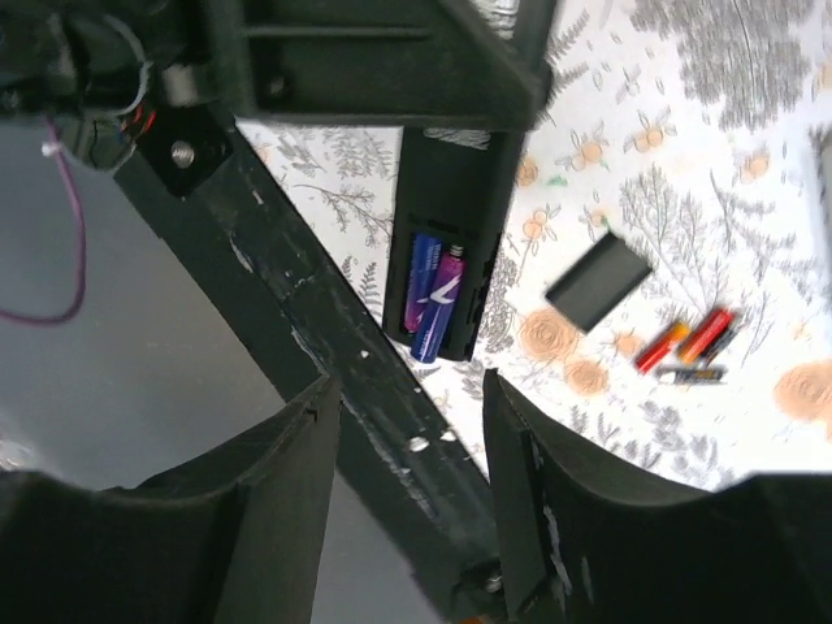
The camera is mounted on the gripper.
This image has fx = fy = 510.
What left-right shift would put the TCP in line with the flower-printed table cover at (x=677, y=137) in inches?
Right 6.2 inches.
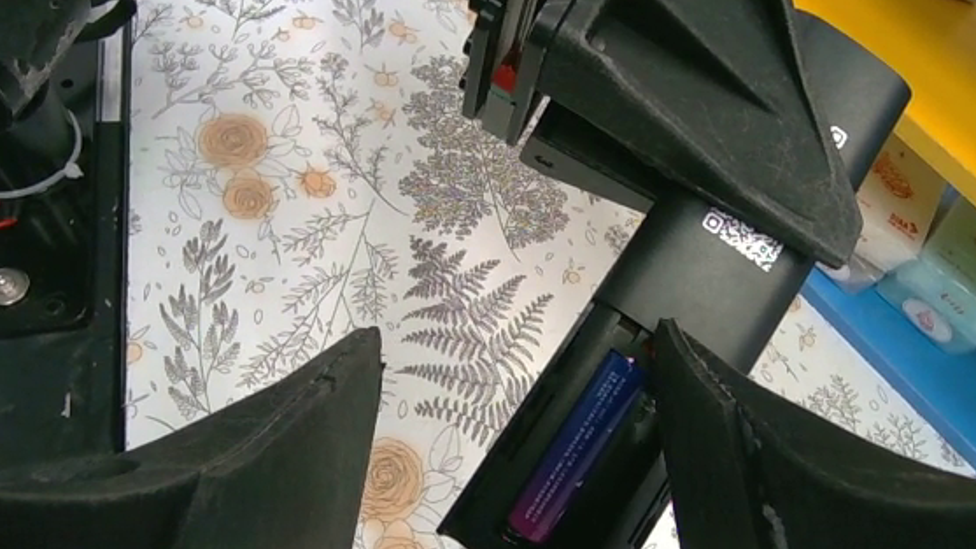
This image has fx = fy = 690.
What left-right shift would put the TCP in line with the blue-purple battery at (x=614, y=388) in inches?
Right 0.8 inches.
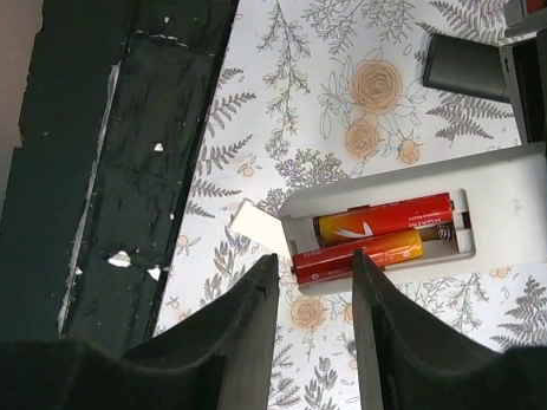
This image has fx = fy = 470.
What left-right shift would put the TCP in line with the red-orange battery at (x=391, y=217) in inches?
Right 1.0 inches.
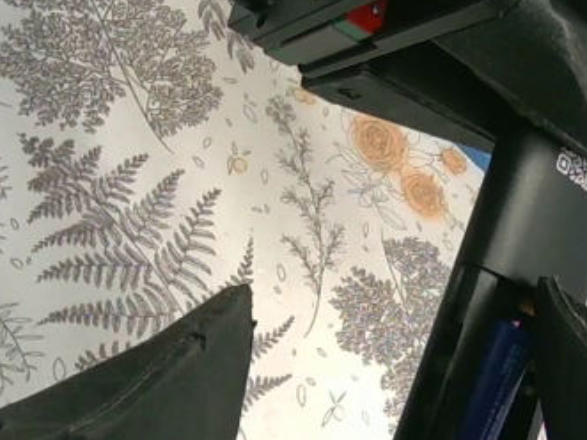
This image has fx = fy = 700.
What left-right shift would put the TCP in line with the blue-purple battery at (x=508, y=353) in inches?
Right 0.9 inches.
